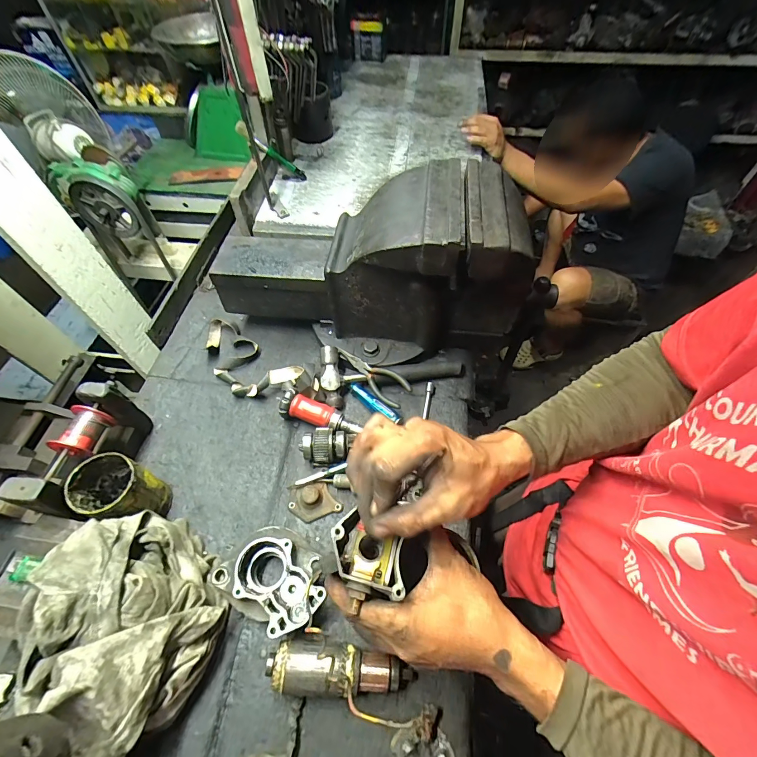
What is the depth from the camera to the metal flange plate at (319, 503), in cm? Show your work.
Opposite edges: (289, 511), (332, 495)
Real size across the view ≈ 6.7 cm
Size in pixels = √((332 − 289)² + (511 − 495)²) = 46 px
Focal length ≈ 360 px
Distance from the camera = focal length × real size / size in pixels = 360 × 6.7 / 46 = 52.4 cm
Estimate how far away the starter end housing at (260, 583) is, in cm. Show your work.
Opposite edges: (241, 547), (311, 622)
Real size across the view ≈ 12.9 cm
Size in pixels = √((311 − 241)² + (622 − 547)²) = 103 px
Distance from the camera = focal length × real size / size in pixels = 360 × 12.9 / 103 = 45.1 cm
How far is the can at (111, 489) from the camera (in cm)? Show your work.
Opposite edges: (63, 493), (171, 489)
Real size across the view ≈ 14.5 cm
Size in pixels = √((171 − 63)² + (493 − 489)²) = 108 px
Distance from the camera = focal length × real size / size in pixels = 360 × 14.5 / 108 = 48.3 cm
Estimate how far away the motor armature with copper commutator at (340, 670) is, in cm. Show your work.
Opposite edges: (265, 669), (413, 669)
Real size across the view ≈ 16.8 cm
Size in pixels = 413 − 265 = 148 px
Distance from the camera = focal length × real size / size in pixels = 360 × 16.8 / 148 = 40.9 cm
